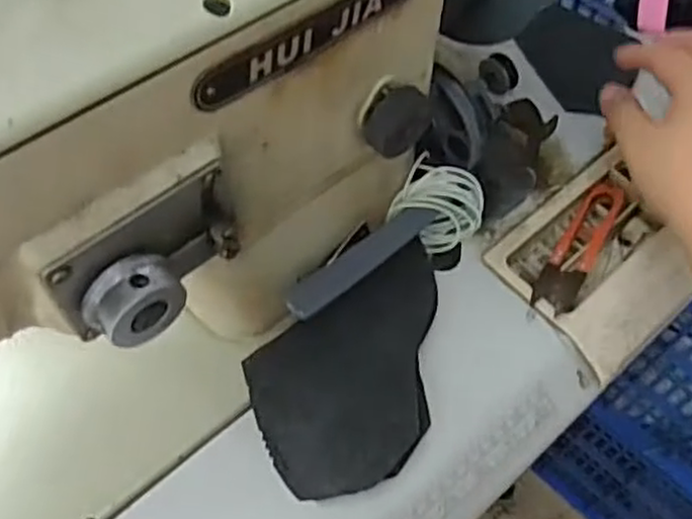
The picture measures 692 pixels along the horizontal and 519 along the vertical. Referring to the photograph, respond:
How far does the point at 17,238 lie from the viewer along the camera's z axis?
254mm

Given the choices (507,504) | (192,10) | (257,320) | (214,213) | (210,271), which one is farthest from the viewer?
(507,504)

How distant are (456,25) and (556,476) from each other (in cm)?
83.3

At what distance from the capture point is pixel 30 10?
0.237 metres

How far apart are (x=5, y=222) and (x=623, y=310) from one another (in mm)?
351

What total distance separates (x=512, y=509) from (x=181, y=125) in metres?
0.935

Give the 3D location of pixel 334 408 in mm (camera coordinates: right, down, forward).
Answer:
(-6, 79, 396)

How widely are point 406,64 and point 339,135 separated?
4.6 cm

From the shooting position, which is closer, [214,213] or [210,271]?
[214,213]

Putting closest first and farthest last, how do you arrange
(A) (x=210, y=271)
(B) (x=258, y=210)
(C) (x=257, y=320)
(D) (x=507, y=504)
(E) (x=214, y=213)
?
(E) (x=214, y=213), (B) (x=258, y=210), (A) (x=210, y=271), (C) (x=257, y=320), (D) (x=507, y=504)

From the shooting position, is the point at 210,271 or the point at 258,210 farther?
the point at 210,271

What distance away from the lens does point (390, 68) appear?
33.8 cm

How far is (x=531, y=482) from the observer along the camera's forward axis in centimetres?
107.4

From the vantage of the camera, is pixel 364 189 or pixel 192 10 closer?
pixel 192 10

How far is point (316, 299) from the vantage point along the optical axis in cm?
39.9

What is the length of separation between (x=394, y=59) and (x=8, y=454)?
0.946 ft

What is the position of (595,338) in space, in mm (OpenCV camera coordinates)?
(147, 46, 435)

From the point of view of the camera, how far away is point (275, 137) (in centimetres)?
31.4

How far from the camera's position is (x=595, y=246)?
0.461 m

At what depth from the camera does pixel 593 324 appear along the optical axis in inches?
17.20

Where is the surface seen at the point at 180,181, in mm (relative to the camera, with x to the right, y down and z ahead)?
(-63, -30, 283)

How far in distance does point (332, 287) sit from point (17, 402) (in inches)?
7.21

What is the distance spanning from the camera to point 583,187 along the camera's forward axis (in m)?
0.486
